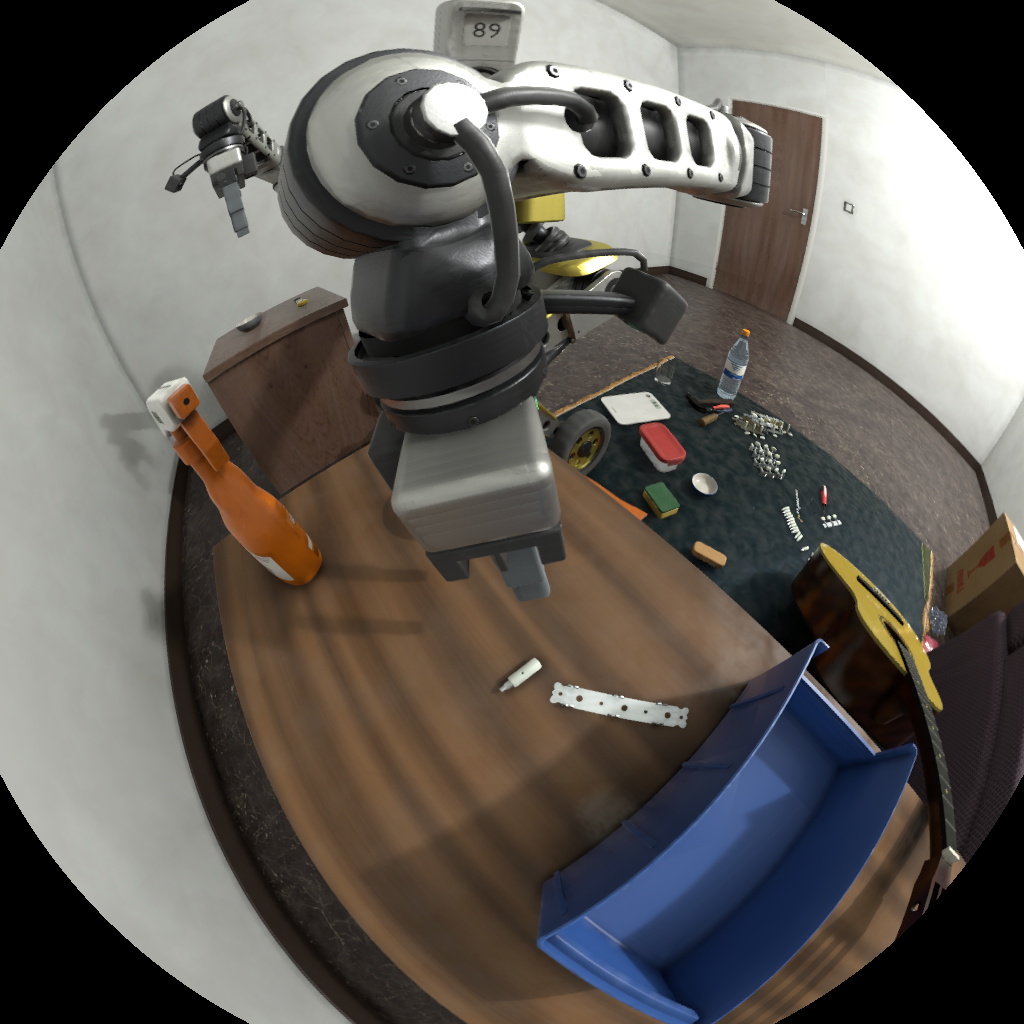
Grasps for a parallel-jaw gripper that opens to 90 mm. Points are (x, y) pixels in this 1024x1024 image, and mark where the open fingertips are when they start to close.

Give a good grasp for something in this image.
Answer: [[506, 662], [532, 693]]

